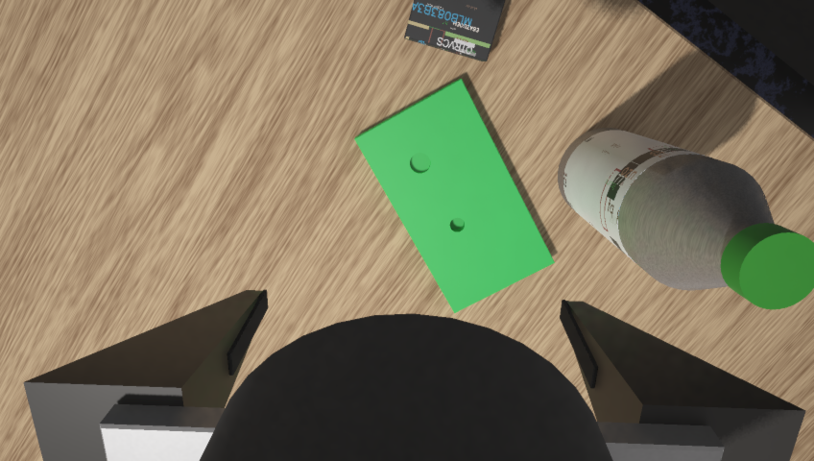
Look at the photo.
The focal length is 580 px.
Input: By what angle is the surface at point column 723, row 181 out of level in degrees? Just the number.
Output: 65
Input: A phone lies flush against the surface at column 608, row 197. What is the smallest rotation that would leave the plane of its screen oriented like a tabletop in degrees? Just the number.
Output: 90
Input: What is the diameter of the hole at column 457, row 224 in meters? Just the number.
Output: 0.01
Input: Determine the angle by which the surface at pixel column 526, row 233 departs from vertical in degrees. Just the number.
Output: 90
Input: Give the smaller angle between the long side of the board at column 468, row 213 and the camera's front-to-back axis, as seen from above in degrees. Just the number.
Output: 27
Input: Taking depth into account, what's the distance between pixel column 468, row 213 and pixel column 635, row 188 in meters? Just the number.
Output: 0.14
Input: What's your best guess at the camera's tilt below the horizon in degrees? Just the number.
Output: 74
